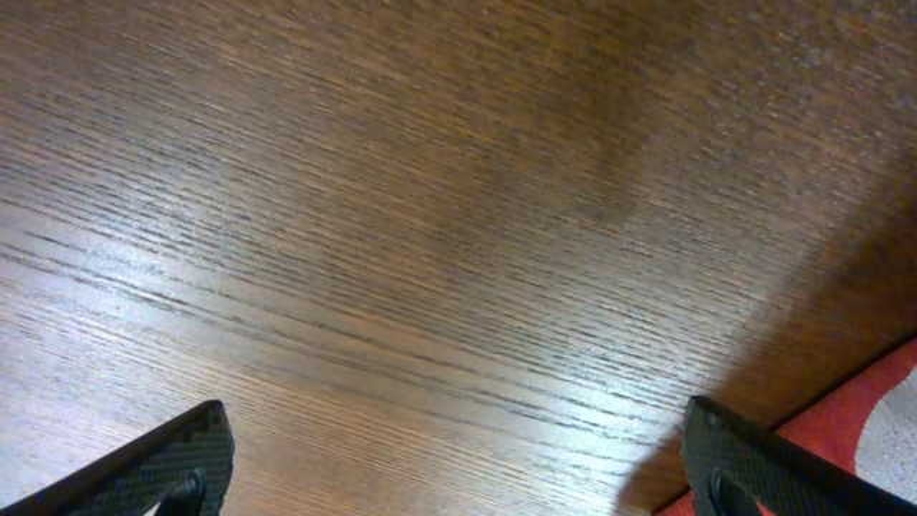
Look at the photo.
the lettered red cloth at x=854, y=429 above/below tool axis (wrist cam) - 2 cm down
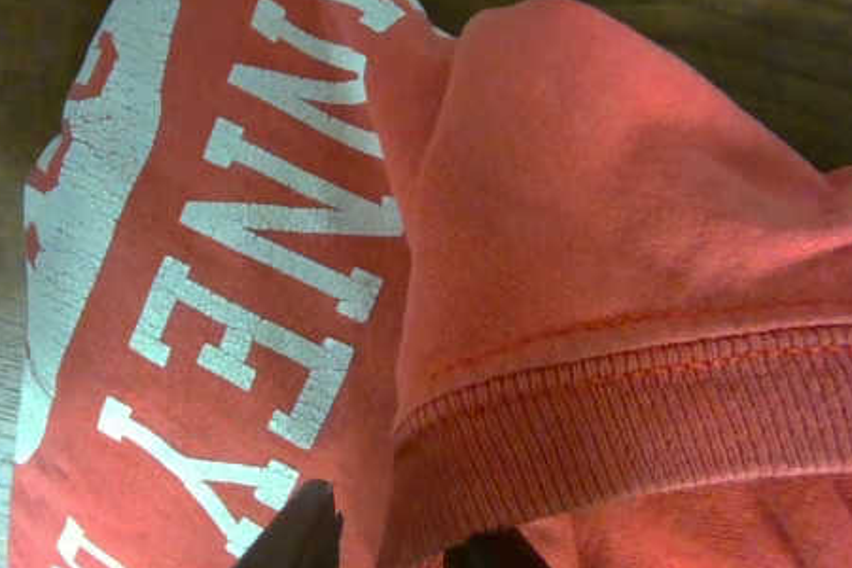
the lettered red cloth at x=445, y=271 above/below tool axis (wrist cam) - 4 cm up
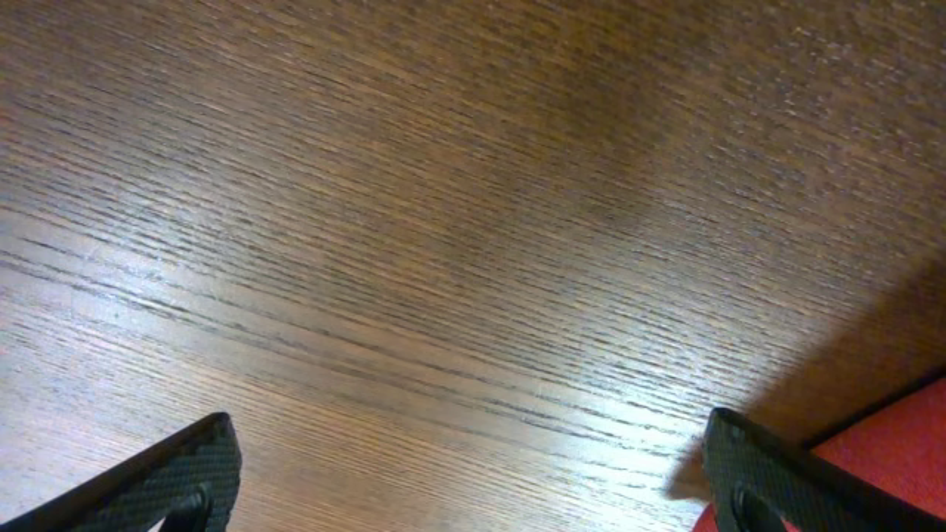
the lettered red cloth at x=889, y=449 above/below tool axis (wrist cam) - 2 cm down
